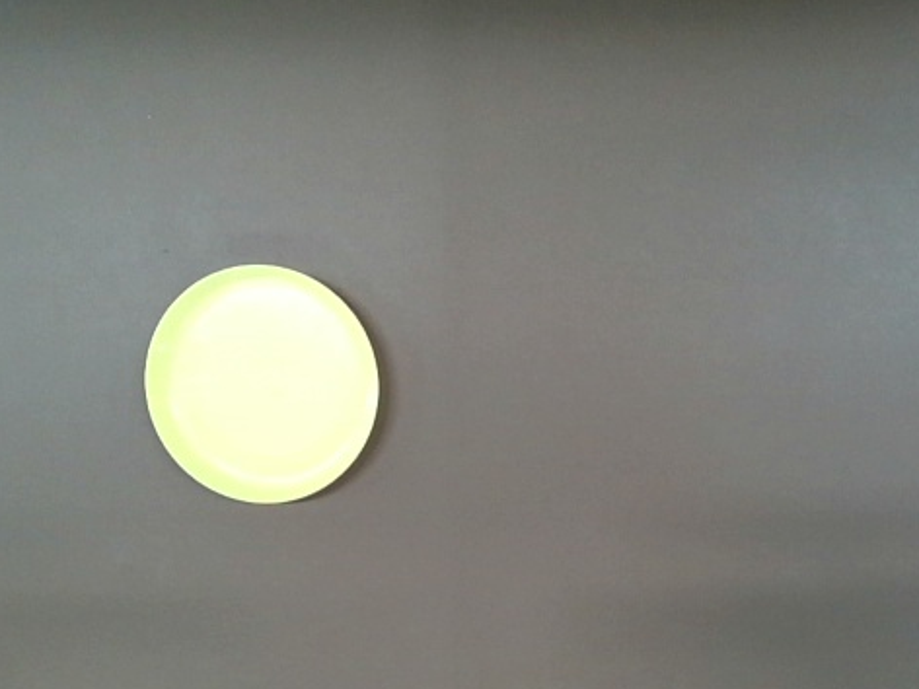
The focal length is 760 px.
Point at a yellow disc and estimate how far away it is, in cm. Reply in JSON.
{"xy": [261, 364], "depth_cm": 59.5}
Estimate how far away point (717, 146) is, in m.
0.555
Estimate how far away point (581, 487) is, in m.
0.592
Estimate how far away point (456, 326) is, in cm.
58.4
